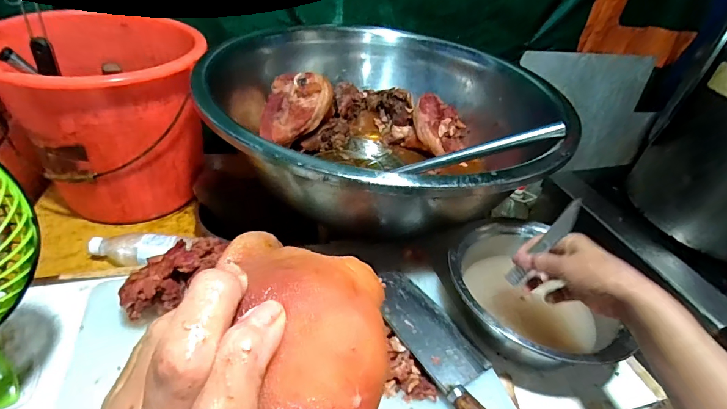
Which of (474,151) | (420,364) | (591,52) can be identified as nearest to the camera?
(420,364)

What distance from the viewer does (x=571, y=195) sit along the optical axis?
4.517 feet

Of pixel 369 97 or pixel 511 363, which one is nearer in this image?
pixel 511 363

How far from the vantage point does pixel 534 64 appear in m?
1.343

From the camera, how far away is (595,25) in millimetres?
1433

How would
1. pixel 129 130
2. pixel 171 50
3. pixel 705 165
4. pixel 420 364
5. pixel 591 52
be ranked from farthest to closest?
pixel 591 52 > pixel 705 165 > pixel 171 50 > pixel 129 130 > pixel 420 364

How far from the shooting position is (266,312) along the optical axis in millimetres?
140

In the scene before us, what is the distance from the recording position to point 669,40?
1582mm

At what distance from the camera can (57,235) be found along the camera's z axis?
2.513 feet

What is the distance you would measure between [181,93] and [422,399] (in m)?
0.648

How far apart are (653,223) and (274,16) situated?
128.9 centimetres

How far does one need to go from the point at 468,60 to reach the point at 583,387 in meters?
0.706

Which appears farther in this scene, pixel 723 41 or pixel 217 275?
pixel 723 41

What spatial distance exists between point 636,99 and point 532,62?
65.4 centimetres

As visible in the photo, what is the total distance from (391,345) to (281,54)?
60.7 centimetres

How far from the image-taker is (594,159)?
66.34 inches

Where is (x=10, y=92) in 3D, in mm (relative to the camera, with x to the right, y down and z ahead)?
(-573, -182, 610)

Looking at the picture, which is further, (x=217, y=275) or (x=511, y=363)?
(x=511, y=363)

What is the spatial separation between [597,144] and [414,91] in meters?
1.091

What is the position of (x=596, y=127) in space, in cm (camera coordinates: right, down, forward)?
(99.0, -32.6, 160.1)

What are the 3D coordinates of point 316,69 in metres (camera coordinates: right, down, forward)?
(-0.103, -0.299, 0.831)

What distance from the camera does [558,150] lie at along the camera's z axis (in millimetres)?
546

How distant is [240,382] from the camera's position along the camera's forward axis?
12.3 centimetres
